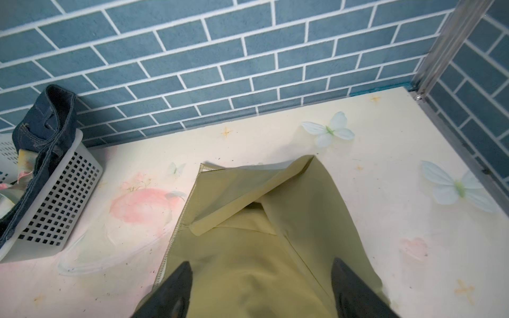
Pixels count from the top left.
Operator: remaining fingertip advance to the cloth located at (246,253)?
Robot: Around 14.6 cm
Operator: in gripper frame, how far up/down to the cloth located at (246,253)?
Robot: Down by 17.0 cm
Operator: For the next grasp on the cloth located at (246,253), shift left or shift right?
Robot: Left
